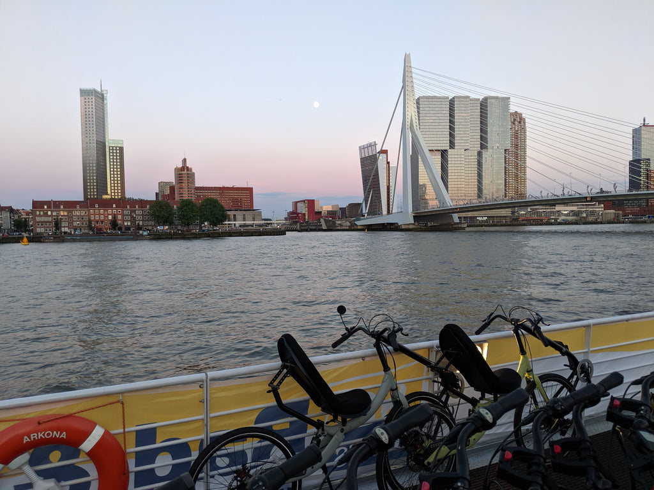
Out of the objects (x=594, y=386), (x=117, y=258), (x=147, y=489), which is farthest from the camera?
(x=117, y=258)

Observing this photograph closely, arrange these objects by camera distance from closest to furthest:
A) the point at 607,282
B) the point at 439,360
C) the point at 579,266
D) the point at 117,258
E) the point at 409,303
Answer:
the point at 439,360
the point at 409,303
the point at 607,282
the point at 579,266
the point at 117,258

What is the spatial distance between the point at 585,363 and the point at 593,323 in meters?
0.42

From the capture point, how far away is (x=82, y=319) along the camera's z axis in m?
12.5

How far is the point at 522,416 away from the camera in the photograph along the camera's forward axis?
115 inches

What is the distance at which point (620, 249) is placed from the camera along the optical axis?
100 feet

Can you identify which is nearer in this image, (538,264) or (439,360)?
(439,360)

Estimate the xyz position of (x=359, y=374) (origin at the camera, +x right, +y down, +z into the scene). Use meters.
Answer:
(0.19, 0.75, 2.50)

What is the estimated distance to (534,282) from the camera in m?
17.0

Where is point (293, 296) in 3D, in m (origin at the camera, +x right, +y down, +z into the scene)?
(-1.17, 1.80, 15.17)

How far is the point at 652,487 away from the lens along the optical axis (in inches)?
55.8

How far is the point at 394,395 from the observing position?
228 cm

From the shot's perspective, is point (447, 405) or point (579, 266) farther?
point (579, 266)

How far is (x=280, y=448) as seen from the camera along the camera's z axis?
2000 millimetres

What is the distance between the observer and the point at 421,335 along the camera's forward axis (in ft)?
30.8

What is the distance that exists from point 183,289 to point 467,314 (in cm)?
1136

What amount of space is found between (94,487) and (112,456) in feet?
0.64

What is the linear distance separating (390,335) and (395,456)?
0.60 meters

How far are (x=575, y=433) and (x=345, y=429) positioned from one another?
1.00 meters

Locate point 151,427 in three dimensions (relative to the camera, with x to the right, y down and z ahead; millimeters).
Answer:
(-827, 857, 2039)

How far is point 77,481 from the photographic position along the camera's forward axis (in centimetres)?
186

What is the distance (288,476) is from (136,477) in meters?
1.38
